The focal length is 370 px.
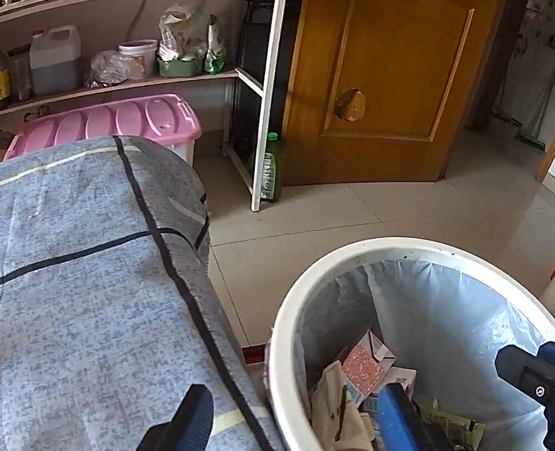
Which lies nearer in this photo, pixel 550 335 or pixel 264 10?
pixel 550 335

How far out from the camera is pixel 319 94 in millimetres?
1126

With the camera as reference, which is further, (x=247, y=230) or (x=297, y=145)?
(x=297, y=145)

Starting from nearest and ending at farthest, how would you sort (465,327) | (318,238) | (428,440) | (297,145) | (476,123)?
1. (428,440)
2. (465,327)
3. (318,238)
4. (297,145)
5. (476,123)

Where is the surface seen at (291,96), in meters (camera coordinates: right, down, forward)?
(0.040, -0.411, 1.103)

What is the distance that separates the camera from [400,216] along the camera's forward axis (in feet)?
4.167

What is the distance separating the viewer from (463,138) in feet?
7.321

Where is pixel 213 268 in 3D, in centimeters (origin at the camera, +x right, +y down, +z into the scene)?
(-16.9, 11.0, 94.5)

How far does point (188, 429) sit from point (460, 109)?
1540 millimetres

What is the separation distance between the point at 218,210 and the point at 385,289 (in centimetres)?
91.1

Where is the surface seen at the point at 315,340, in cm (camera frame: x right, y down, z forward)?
(2.9, 8.8, 27.0)

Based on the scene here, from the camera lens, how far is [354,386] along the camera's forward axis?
0.257 m

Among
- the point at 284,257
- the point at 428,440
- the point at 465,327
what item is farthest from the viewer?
the point at 284,257

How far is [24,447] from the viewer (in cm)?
12.0

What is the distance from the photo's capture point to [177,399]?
0.157m

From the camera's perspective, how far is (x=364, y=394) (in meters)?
0.255

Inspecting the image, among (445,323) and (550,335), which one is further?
(445,323)

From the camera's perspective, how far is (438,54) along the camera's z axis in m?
1.137

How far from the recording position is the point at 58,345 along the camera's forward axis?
0.553 ft

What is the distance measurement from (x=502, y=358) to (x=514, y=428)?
13.5 cm

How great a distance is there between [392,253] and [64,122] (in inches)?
39.28

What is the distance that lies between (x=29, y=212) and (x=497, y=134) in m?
3.075

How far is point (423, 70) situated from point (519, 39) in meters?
1.929
